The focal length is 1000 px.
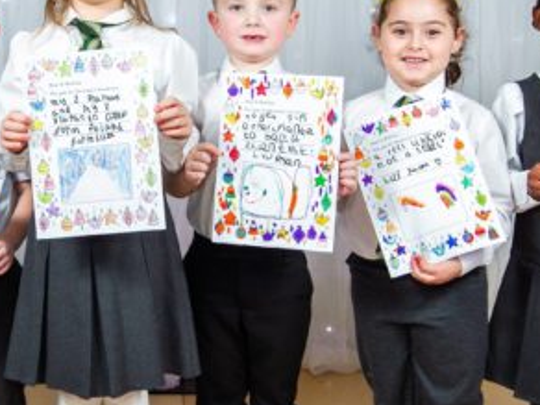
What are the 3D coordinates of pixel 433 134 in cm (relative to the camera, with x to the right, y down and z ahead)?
(34, -14, 211)

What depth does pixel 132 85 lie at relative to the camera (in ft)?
6.47

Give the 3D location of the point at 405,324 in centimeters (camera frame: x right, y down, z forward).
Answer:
(29, 26, 223)

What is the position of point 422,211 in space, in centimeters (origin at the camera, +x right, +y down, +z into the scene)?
(32, 2, 214)

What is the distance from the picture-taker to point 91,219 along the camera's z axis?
6.49ft

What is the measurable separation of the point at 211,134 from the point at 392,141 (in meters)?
0.43

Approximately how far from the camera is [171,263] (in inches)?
85.2

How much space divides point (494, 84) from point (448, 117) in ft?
5.17

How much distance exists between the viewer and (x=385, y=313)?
224 centimetres

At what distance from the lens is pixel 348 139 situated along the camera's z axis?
7.32ft

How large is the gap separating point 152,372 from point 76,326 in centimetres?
18

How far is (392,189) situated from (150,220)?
53 centimetres

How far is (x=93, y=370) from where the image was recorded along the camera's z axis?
2.08m

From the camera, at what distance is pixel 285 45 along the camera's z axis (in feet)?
11.6

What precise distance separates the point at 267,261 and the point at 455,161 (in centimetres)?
50

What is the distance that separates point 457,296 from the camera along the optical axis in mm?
2201

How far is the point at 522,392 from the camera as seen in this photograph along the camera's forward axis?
2275mm

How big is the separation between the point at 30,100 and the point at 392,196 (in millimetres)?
788
